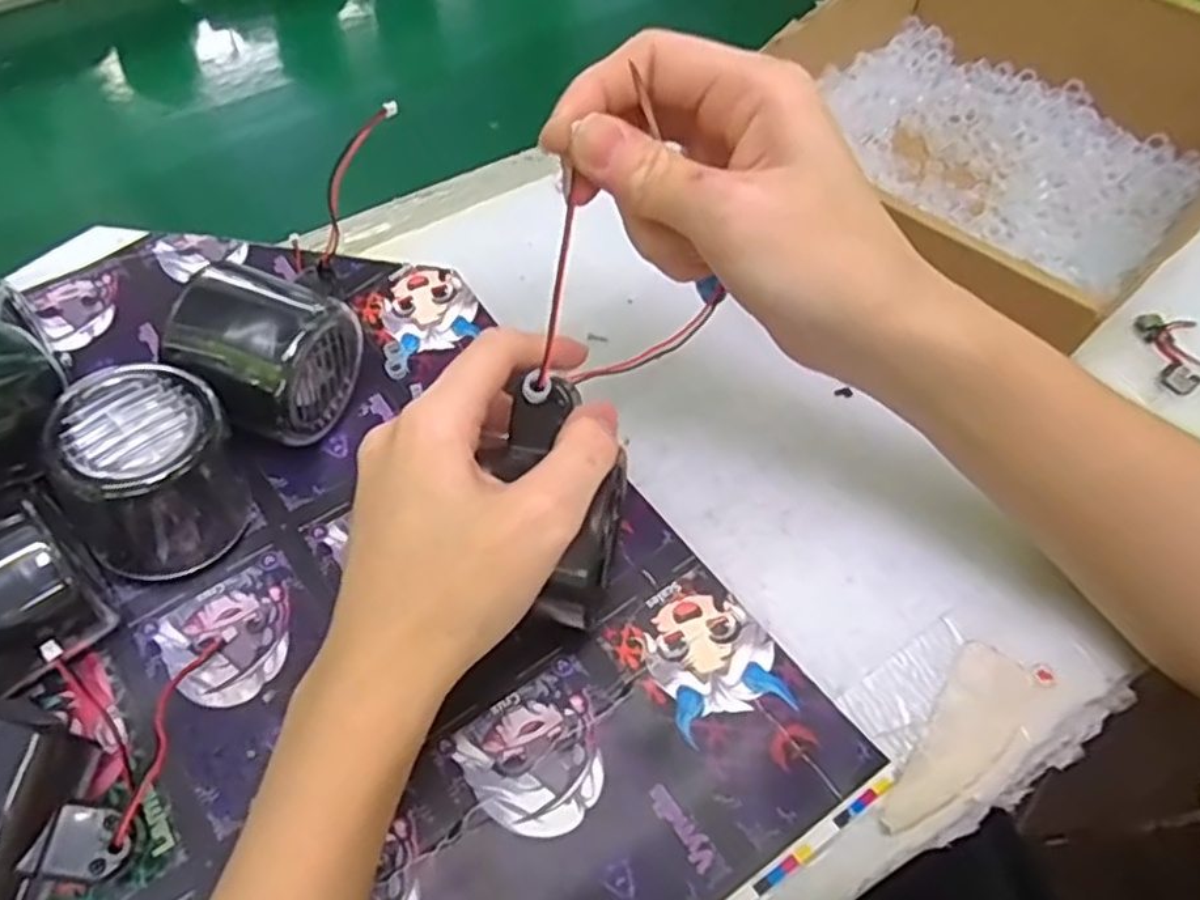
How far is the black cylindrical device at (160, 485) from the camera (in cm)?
27.7
